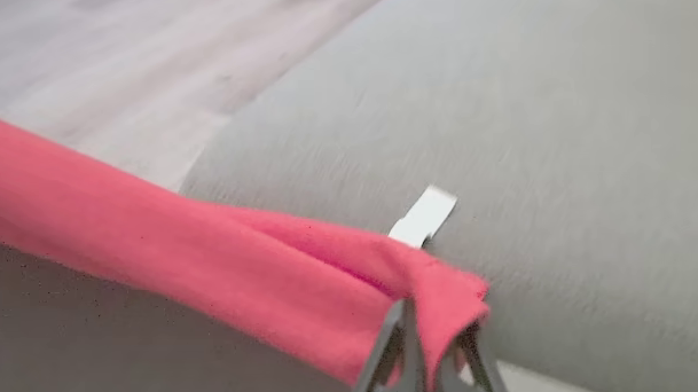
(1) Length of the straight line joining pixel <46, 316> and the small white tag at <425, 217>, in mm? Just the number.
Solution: 236
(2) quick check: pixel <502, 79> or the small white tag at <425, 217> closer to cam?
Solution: small white tag at <425, 217>
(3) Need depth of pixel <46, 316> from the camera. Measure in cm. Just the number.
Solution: 27.2
